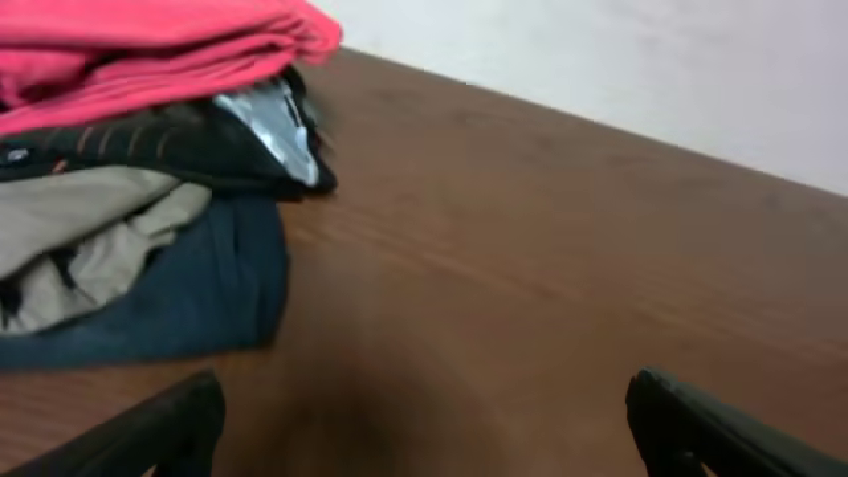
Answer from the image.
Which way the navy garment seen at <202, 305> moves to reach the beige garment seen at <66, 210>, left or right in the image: left.
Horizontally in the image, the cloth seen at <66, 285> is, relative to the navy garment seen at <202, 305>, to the left.
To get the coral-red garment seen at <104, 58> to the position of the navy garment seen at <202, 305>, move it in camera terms 61 millimetres right, 130 millimetres down and 14 millimetres back.
